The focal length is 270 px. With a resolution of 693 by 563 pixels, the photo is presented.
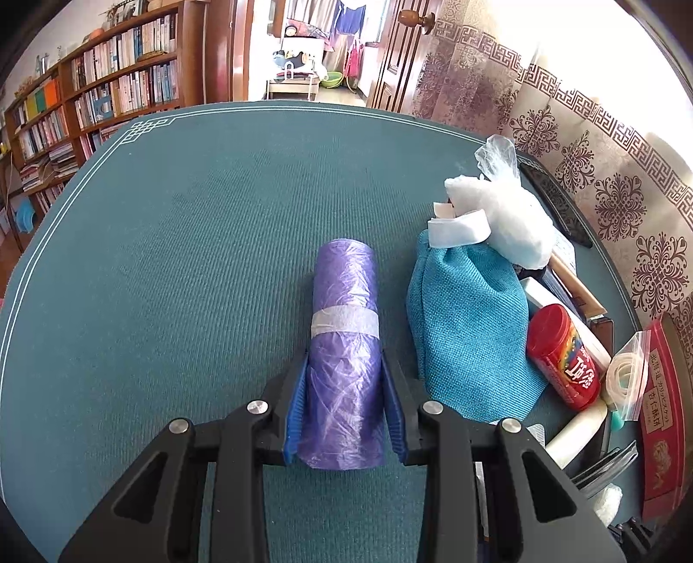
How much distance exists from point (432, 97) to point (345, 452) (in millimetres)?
601

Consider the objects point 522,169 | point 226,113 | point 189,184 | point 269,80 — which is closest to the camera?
point 189,184

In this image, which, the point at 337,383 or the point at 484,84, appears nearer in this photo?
the point at 337,383

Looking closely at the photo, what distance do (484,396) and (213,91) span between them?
149.3cm

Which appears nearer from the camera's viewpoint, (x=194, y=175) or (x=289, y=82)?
(x=194, y=175)

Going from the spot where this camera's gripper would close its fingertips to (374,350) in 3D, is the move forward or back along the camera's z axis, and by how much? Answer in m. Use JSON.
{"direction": "back", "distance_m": 0.023}

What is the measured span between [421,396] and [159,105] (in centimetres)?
141.1

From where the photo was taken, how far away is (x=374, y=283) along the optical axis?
0.438ft

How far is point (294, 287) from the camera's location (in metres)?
0.150

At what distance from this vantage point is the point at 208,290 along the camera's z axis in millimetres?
140

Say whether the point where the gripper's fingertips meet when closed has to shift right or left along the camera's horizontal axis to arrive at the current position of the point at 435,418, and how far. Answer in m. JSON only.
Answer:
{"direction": "right", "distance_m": 0.028}

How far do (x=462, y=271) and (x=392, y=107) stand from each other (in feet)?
2.703

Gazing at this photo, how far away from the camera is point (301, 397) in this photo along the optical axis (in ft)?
0.302

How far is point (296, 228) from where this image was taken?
0.175m

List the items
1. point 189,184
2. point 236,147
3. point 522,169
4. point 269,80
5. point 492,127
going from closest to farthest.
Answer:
point 189,184 → point 236,147 → point 522,169 → point 492,127 → point 269,80

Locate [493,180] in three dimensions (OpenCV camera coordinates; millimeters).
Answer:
(87, -63, 126)

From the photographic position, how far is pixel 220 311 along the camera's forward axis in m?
0.135

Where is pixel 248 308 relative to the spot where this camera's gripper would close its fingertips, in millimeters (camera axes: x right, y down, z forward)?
(-50, -25, 8)

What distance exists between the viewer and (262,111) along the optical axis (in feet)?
0.934

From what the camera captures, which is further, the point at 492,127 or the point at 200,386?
the point at 492,127

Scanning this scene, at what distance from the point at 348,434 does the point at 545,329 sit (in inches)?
4.41

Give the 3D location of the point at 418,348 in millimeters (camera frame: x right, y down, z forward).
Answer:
(38, 29, 127)

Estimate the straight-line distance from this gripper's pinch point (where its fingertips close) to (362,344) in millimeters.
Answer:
29

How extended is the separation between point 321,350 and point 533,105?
21.95 inches

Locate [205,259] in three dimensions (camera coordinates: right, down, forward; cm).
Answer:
(-8.5, -1.9, 15.1)

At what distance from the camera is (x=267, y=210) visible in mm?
182

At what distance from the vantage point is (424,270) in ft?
0.449
